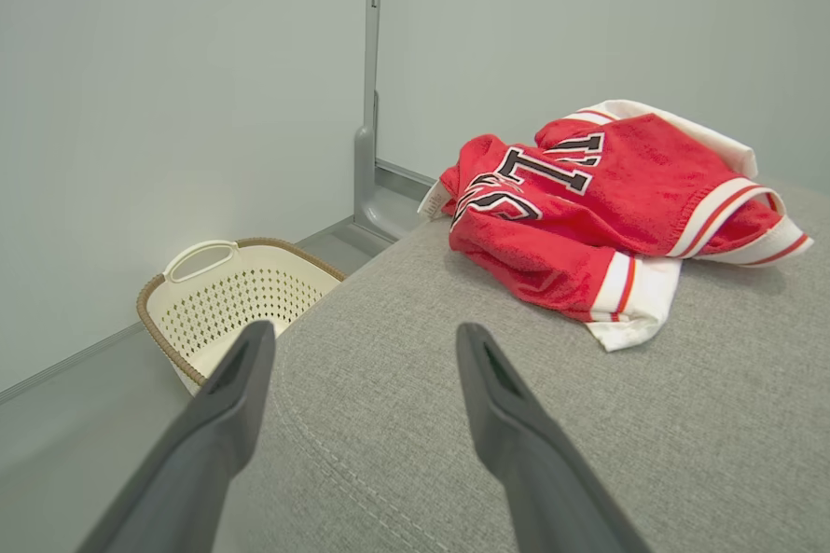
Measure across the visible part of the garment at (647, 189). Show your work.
Actual size ≈ 17.0 cm
Edges: (494, 276), (734, 141)
Apparent size = √((734 − 494)² + (276 − 141)²) = 275 px
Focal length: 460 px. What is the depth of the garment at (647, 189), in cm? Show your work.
Distance from the camera = focal length × actual size / apparent size = 460 × 17.0 / 275 = 28.4 cm
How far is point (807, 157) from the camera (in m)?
0.597
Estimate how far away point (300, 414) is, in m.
0.232
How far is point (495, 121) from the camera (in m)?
0.880
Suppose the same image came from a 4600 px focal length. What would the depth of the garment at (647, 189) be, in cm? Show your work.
Distance from the camera = focal length × actual size / apparent size = 4600 × 17.0 / 275 = 284.4 cm
